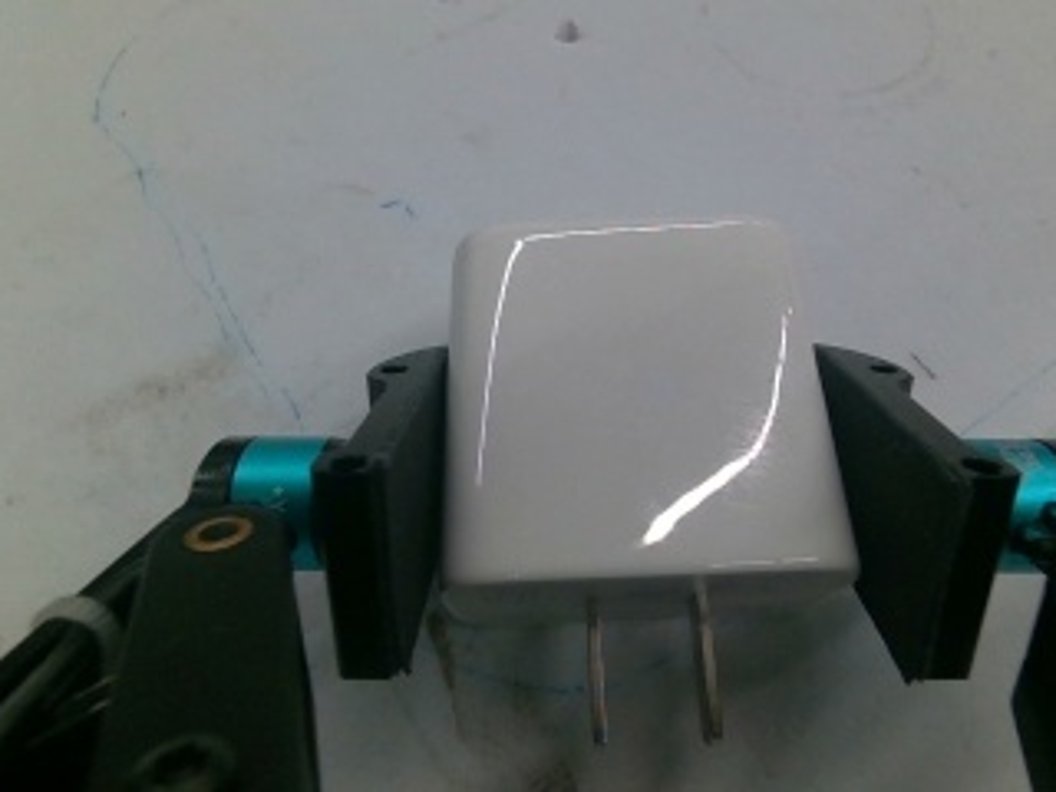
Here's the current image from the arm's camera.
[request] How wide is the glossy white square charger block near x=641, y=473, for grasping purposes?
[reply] Looks like 43 mm.
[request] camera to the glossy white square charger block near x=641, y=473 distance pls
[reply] 79 mm or so.
